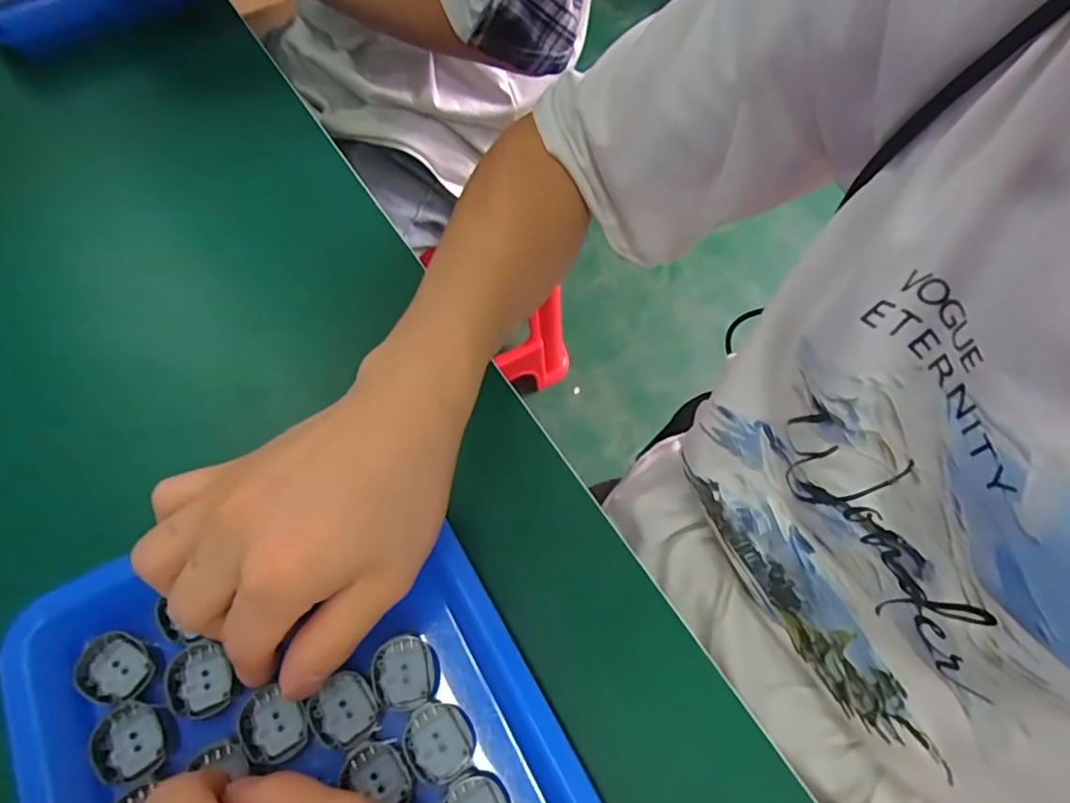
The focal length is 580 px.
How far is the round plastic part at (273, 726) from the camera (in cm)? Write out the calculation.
Edges: (273, 684), (273, 767)
Physical size ≈ 3.3 cm
Apparent size = 767 − 684 = 83 px
Depth = focal length × physical size ÷ apparent size = 580 × 3.3 ÷ 83 = 23.1 cm
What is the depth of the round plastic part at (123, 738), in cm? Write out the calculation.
Edges: (128, 701), (128, 784)
Physical size ≈ 3.3 cm
Apparent size = 784 − 701 = 83 px
Depth = focal length × physical size ÷ apparent size = 580 × 3.3 ÷ 83 = 23.1 cm
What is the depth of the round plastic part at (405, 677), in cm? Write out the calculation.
Edges: (406, 634), (406, 711)
Physical size ≈ 3.2 cm
Apparent size = 711 − 634 = 77 px
Depth = focal length × physical size ÷ apparent size = 580 × 3.2 ÷ 77 = 24.1 cm
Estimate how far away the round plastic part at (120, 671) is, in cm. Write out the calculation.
Edges: (74, 669), (156, 669)
Physical size ≈ 3.4 cm
Apparent size = 156 − 74 = 82 px
Depth = focal length × physical size ÷ apparent size = 580 × 3.4 ÷ 82 = 24.0 cm
